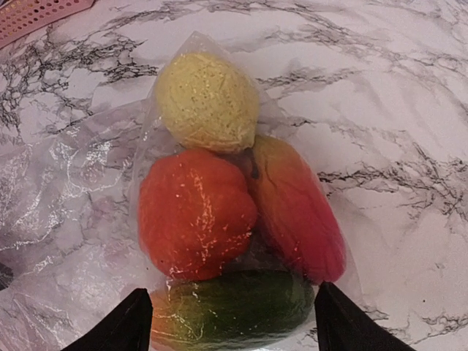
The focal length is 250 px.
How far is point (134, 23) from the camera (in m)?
0.258
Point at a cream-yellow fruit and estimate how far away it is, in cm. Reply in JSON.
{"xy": [208, 102], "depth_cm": 14.4}
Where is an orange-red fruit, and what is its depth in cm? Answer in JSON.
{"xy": [197, 210], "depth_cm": 13.2}
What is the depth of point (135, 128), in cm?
22.0
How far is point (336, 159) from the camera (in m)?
0.194
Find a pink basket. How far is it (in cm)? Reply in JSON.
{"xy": [49, 12], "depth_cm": 26.4}
